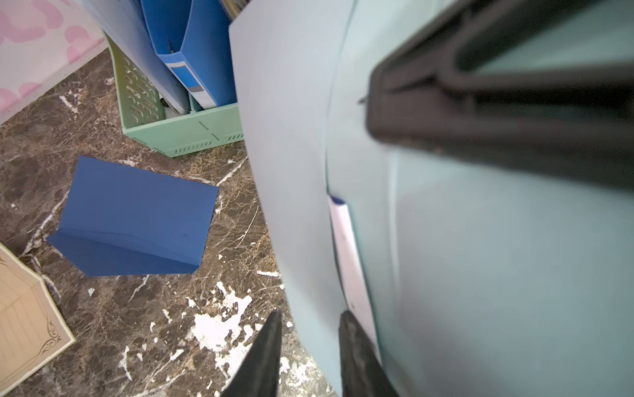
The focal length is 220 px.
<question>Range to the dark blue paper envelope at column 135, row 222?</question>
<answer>13.0 inches</answer>
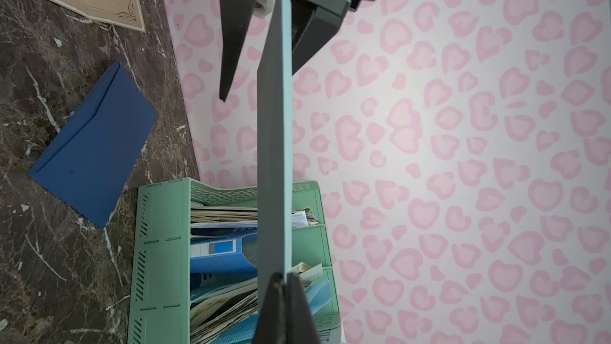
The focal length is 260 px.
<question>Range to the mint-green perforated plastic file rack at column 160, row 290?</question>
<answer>14.2 inches</answer>
